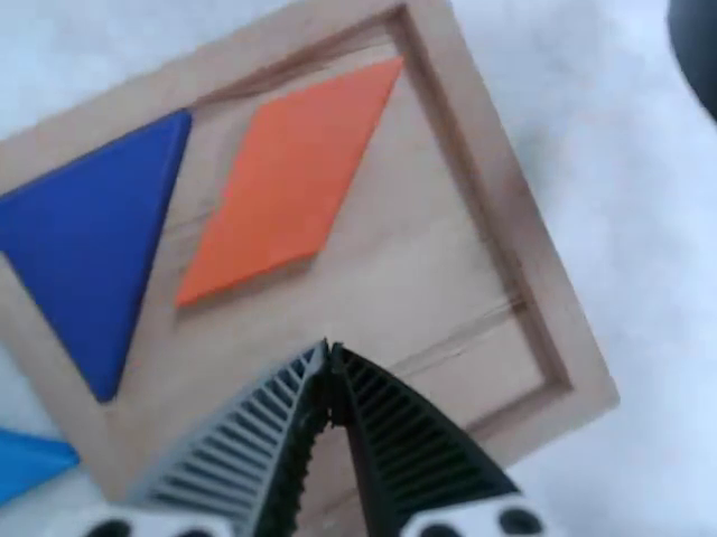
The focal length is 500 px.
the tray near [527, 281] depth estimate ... 125 mm
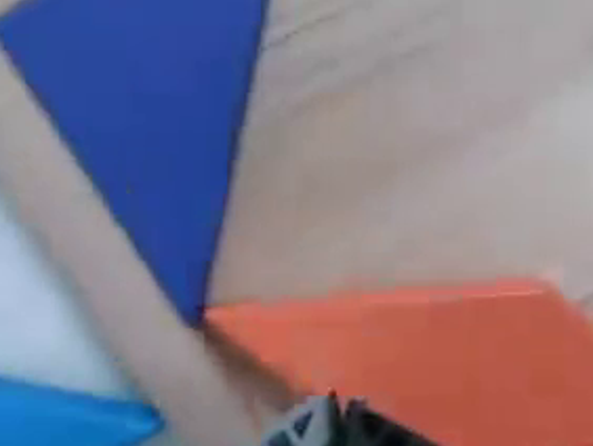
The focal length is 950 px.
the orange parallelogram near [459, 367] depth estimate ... 131 mm
